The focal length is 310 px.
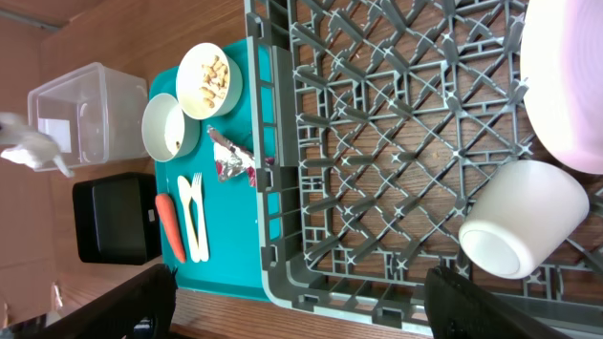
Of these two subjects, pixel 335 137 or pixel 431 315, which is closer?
pixel 431 315

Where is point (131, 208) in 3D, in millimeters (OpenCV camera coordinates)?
(-375, 86, 678)

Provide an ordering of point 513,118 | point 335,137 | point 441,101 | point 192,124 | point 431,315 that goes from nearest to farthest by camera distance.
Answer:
point 431,315 < point 513,118 < point 441,101 < point 335,137 < point 192,124

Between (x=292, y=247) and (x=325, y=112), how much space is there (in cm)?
19.0

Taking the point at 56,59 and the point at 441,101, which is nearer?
the point at 441,101

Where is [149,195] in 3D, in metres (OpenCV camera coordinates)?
(-0.304, 0.051, 0.615)

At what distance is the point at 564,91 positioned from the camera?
253mm

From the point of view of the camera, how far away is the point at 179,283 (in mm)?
591

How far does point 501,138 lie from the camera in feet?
1.054

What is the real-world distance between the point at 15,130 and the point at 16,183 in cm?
51.8

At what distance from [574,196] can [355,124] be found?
231mm

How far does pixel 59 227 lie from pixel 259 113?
826mm

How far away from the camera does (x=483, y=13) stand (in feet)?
1.075

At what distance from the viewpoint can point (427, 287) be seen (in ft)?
0.309

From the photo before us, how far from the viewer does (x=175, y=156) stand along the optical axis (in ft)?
1.739

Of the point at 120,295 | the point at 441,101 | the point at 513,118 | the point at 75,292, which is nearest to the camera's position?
the point at 120,295

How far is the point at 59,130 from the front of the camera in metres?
0.743

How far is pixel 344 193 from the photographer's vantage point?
417 millimetres

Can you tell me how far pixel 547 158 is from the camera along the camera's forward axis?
30.2 centimetres

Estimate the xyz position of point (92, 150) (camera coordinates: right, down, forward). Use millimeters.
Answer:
(-516, -47, 754)

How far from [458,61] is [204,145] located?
416 millimetres

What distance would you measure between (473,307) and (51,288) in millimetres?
1134
